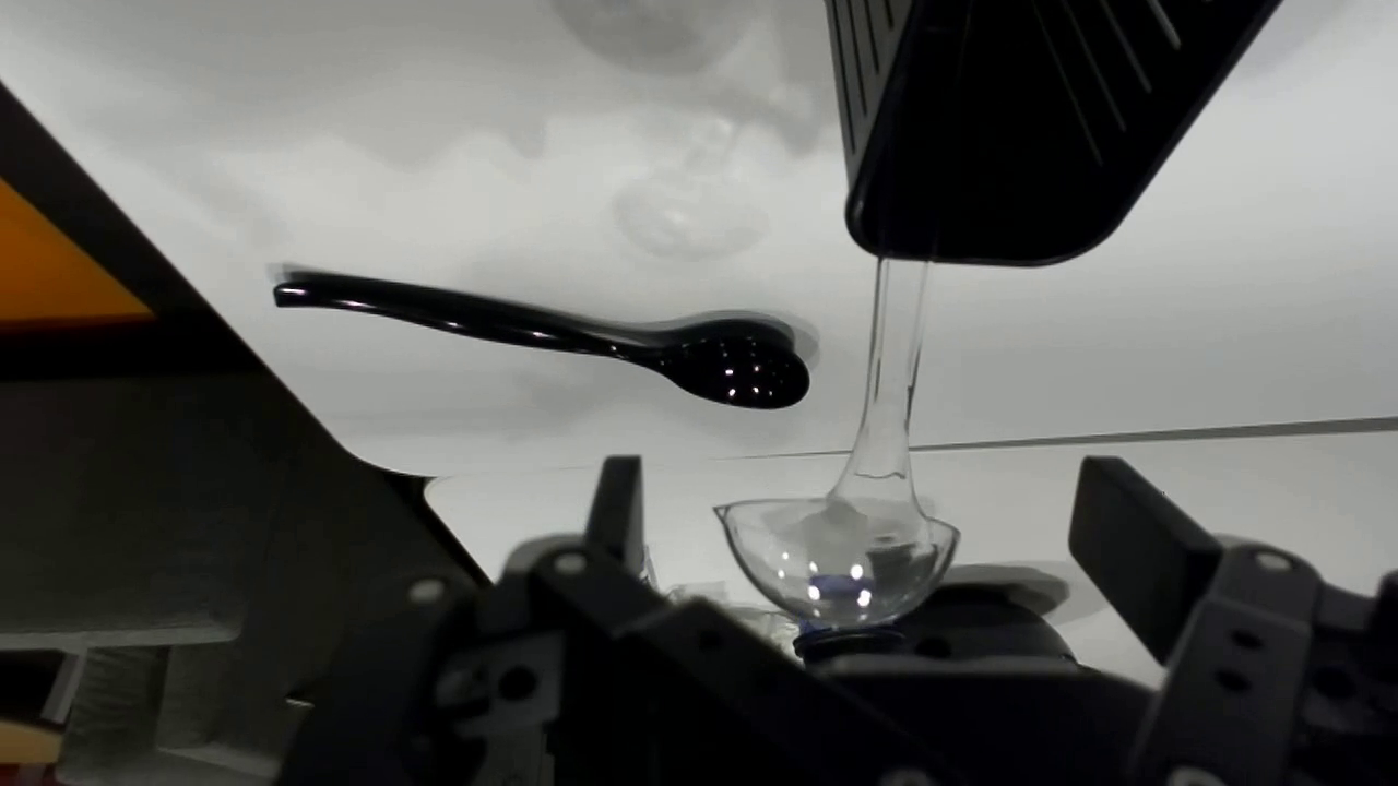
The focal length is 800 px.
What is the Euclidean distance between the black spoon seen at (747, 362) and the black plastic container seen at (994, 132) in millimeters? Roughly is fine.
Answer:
It comes to 204 mm.
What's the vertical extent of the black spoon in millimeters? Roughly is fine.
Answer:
Its top is 23 mm up.
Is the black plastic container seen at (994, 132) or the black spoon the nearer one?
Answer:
The black plastic container, it seems.
